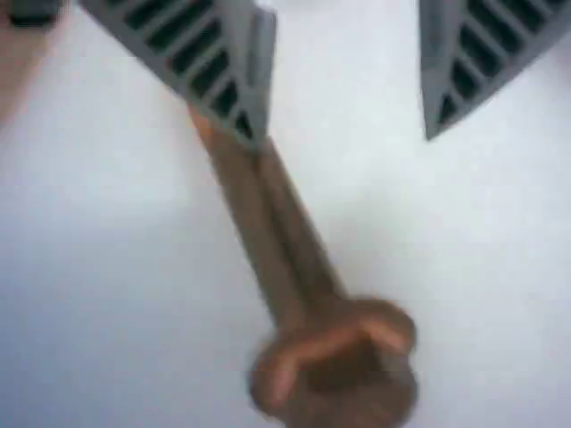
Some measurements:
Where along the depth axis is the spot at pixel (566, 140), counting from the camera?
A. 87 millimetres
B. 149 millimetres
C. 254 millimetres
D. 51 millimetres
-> B. 149 millimetres
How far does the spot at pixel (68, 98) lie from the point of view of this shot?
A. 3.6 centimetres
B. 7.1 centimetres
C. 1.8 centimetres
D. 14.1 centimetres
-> D. 14.1 centimetres
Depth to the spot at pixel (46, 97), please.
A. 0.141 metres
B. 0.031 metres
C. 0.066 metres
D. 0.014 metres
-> A. 0.141 metres
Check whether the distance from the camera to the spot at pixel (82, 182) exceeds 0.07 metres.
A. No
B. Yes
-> B. Yes
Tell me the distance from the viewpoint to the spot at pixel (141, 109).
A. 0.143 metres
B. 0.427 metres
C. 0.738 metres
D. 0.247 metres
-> A. 0.143 metres
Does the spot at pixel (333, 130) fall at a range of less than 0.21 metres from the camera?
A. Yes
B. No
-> A. Yes
